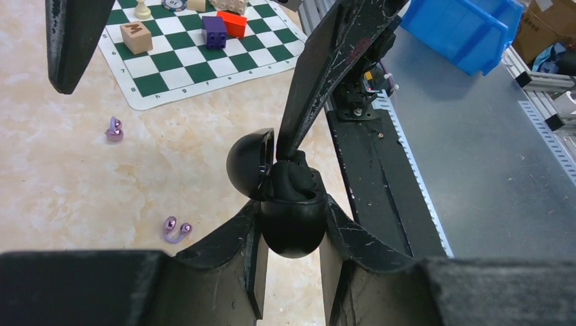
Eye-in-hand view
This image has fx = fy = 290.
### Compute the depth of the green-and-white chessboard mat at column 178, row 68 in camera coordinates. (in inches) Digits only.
17.2

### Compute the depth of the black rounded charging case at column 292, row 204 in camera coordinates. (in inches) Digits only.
3.7

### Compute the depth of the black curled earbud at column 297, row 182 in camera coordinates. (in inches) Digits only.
4.0

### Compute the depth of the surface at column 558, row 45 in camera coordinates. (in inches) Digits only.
94.5

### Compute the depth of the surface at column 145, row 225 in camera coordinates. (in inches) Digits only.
12.5

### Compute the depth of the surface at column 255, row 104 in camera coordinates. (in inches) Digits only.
17.4

